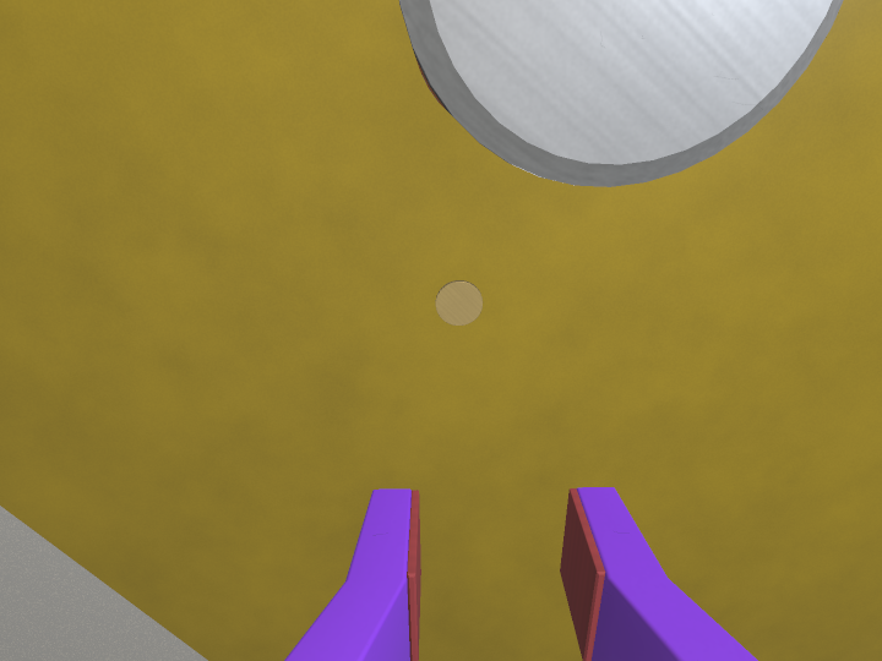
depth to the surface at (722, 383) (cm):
24.2
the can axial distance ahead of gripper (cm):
0.9
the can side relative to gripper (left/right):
right
